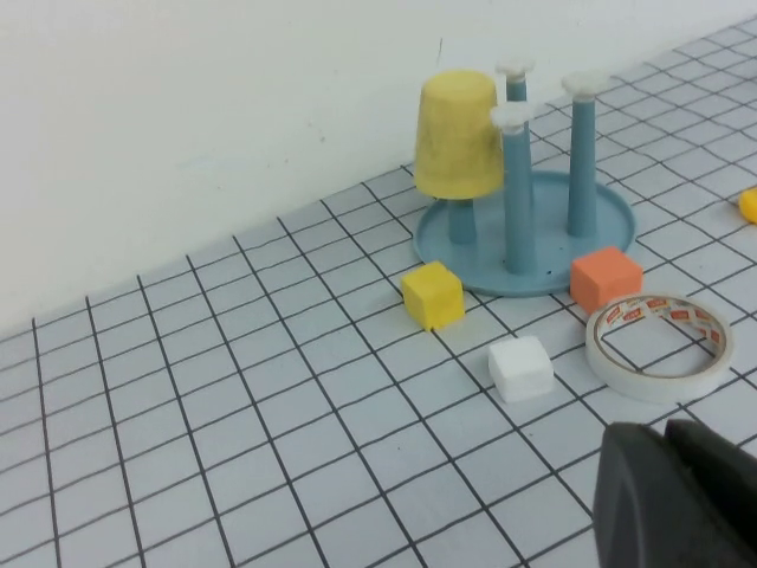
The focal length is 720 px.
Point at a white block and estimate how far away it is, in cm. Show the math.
Pixel: (522, 369)
Opposite edges: (513, 339), (529, 398)
Size in the image = √((529 − 513)² + (398 − 339)²) = 61 px
True size ≈ 4.1 cm
Depth = focal length × true size ÷ size in the image = 720 × 4.1 ÷ 61 = 48.4 cm
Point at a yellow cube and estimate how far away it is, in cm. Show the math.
Pixel: (432, 290)
Opposite edges: (421, 268), (446, 324)
Size in the image = √((446 − 421)² + (324 − 268)²) = 61 px
True size ≈ 4.8 cm
Depth = focal length × true size ÷ size in the image = 720 × 4.8 ÷ 61 = 56.7 cm
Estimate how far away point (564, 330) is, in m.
0.53
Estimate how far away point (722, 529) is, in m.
0.08
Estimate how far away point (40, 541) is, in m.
0.46
